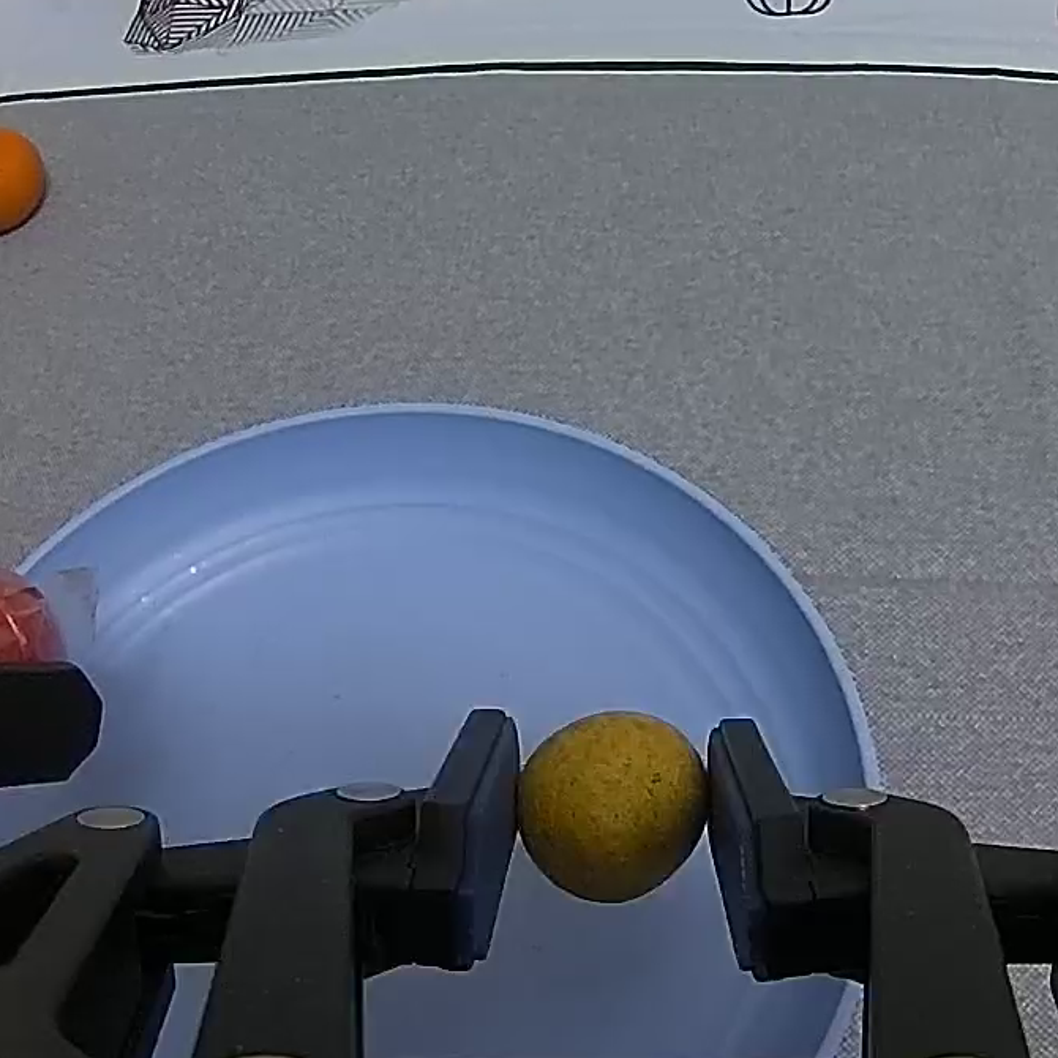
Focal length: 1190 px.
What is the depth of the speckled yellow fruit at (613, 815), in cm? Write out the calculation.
Physical span ≈ 2.2 cm
Edges: (613, 711), (613, 904)
Span in the image = 904 - 711 = 193 px
Distance from the camera = focal length * physical span / span in the image = 1190 * 2.2 / 193 = 13.6 cm
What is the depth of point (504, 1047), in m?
0.198
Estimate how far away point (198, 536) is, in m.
0.265
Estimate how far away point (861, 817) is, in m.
0.098
